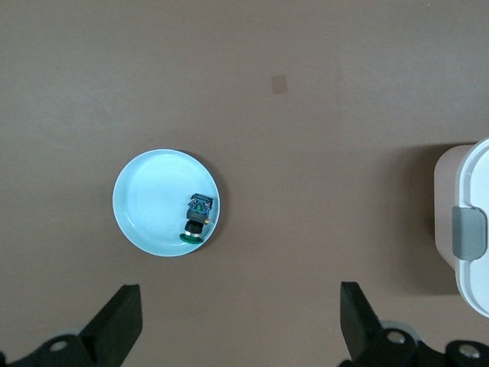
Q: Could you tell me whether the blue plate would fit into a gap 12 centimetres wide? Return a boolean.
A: false
